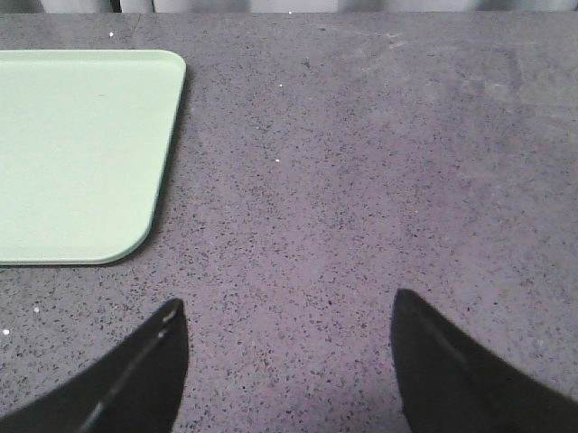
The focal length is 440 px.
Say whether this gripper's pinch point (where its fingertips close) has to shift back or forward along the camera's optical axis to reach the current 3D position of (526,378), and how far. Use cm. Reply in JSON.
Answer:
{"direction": "back", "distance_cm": 4.2}

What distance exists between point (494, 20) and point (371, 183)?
31.9 centimetres

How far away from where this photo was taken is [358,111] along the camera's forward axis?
437 mm

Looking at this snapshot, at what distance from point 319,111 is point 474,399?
0.388m

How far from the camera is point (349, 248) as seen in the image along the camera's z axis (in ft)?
1.102

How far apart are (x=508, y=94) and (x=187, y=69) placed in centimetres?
33.4

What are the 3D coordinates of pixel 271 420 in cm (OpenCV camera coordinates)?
(-0.9, 12.6, 26.2)

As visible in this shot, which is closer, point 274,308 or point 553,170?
point 274,308

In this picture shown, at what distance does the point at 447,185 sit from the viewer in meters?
0.376

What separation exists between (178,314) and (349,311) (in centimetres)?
21.8

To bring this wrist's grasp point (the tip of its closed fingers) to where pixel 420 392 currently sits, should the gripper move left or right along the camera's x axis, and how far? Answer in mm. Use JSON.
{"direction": "right", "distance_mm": 25}

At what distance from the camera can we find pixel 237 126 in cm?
42.3

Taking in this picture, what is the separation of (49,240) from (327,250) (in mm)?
210

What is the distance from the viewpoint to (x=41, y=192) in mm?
369

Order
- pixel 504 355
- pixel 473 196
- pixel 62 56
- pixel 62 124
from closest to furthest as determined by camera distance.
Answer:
pixel 504 355
pixel 473 196
pixel 62 124
pixel 62 56

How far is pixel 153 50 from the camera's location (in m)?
0.479

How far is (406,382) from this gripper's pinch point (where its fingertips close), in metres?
0.029

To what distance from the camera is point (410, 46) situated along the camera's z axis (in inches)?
20.01

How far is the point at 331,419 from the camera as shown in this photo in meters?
0.262

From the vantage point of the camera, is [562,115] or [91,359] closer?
[91,359]

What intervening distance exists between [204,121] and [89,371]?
36.9 centimetres

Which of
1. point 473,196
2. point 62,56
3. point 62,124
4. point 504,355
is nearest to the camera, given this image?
point 504,355

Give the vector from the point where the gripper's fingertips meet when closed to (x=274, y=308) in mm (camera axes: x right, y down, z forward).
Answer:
(-11, 38, 189)

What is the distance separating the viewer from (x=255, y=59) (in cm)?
49.6

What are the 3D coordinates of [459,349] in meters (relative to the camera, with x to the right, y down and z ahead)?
(0.032, 0.027, 0.083)

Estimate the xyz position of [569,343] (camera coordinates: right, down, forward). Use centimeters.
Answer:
(18.3, 8.9, 28.9)
